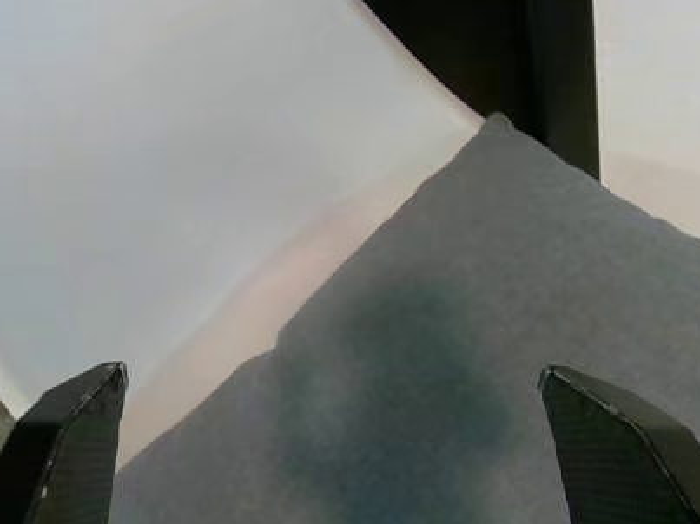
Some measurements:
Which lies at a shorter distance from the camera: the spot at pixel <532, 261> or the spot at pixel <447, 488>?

The spot at pixel <447, 488>.

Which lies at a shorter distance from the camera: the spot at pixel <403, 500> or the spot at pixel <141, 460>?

The spot at pixel <403, 500>.

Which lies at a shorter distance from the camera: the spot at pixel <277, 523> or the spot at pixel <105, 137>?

The spot at pixel <277, 523>.

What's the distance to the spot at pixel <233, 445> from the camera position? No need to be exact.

40 centimeters.

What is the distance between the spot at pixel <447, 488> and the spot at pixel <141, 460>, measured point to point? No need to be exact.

20 centimeters.

